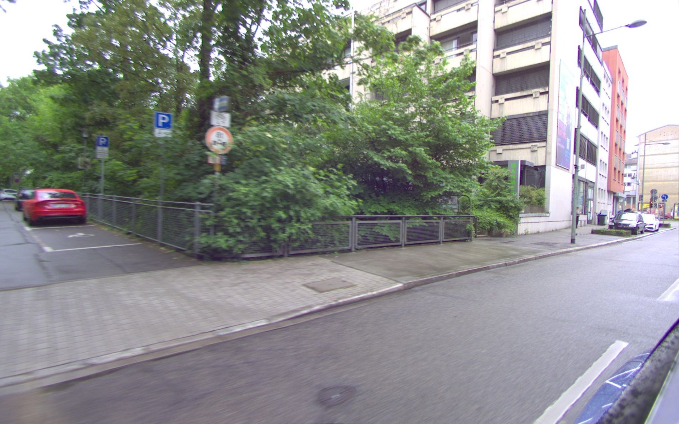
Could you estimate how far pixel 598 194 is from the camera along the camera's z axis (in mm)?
34088

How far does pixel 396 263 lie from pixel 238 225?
371 cm

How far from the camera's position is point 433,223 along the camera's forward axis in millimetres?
14960

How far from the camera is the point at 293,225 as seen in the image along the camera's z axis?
8.19m

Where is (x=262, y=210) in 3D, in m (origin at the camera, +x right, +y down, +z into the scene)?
(-1.68, 0.05, 8.20)

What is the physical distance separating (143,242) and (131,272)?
3953mm

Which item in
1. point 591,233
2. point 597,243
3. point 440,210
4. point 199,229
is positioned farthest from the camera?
point 591,233

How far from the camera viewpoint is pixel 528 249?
38.4 ft

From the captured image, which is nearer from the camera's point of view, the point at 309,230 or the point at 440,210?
the point at 309,230

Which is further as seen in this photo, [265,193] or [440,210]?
[440,210]

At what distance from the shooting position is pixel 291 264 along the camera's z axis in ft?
25.2

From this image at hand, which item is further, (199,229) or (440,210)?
(440,210)

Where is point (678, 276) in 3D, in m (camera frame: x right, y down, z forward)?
(7.88, 1.52, 8.05)

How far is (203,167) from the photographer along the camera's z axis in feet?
30.9

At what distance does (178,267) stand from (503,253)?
8.92 metres

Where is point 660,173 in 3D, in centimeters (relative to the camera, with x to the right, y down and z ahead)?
(7076, -725, 7630)

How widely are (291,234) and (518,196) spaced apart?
46.0 feet

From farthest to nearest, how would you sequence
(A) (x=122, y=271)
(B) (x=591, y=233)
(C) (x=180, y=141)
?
(B) (x=591, y=233) → (C) (x=180, y=141) → (A) (x=122, y=271)

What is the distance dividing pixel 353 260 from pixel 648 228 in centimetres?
2849

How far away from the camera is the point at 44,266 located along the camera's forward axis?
22.5 feet

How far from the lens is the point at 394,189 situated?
49.4 ft

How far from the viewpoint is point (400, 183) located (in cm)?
1386

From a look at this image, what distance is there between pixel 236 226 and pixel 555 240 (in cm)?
1402
